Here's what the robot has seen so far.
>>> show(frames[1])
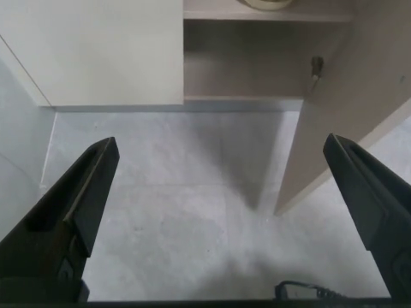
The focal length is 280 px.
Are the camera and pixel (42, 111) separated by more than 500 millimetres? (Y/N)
Y.
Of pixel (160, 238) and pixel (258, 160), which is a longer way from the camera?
Pixel (258, 160).
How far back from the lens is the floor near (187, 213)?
About 828 millimetres.
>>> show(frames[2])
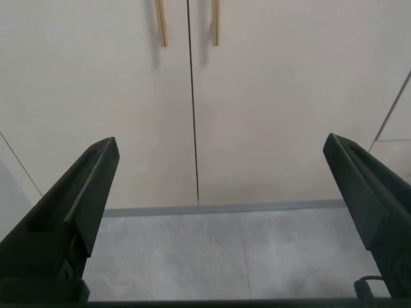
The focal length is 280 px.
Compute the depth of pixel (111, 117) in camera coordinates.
About 535 millimetres.
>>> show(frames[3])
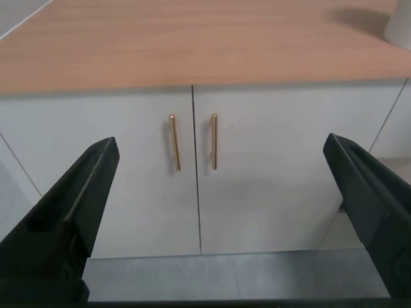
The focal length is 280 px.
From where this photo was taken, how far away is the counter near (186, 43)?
About 565 millimetres.
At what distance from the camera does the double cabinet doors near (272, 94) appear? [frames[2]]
About 525 millimetres.
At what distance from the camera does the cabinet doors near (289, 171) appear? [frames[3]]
About 670 millimetres.
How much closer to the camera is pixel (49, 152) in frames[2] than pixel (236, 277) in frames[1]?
181 millimetres.
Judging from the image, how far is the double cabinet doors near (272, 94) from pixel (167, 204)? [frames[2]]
About 392 millimetres.
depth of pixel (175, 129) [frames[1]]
About 928 millimetres.
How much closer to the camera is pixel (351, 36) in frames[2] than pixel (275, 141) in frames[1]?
487 millimetres.
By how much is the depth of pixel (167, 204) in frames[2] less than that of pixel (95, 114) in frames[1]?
191 millimetres.
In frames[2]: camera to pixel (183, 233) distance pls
About 799 millimetres.
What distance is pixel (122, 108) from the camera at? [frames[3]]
About 500 millimetres.
